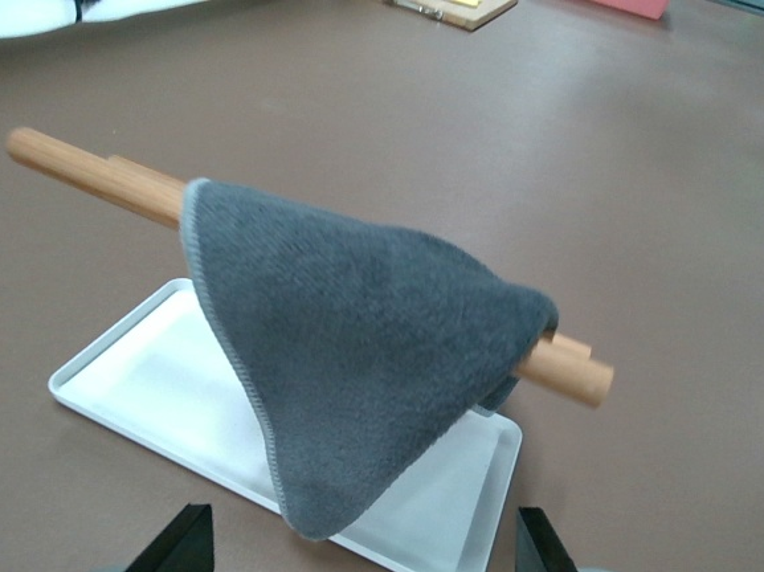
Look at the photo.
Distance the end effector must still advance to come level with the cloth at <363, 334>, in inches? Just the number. 0.5
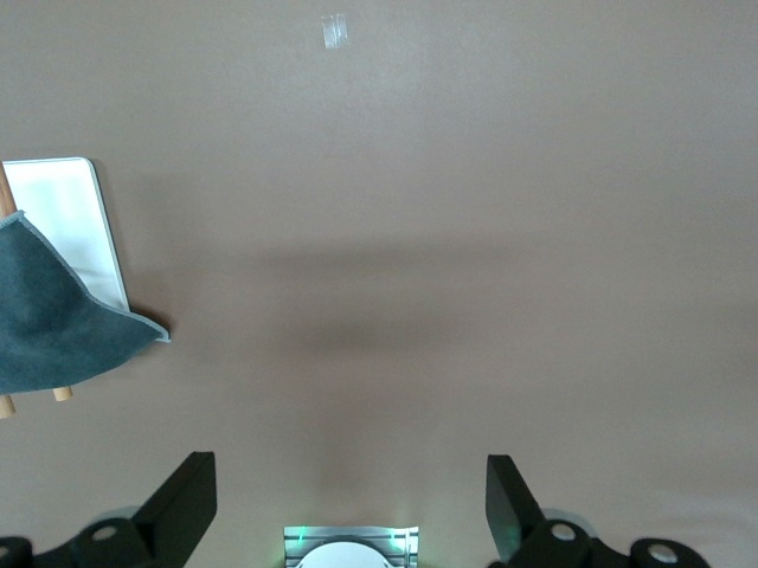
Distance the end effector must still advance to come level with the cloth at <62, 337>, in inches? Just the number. 11.3
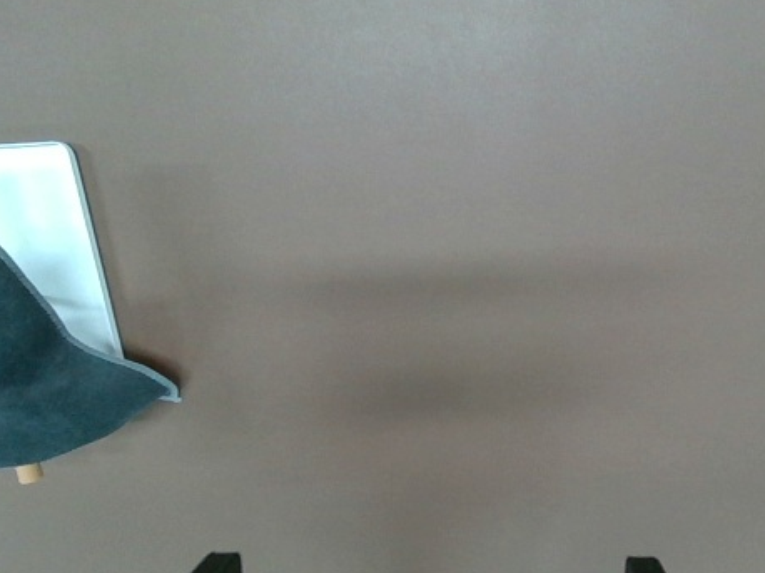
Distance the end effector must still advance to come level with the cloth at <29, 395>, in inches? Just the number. 11.4
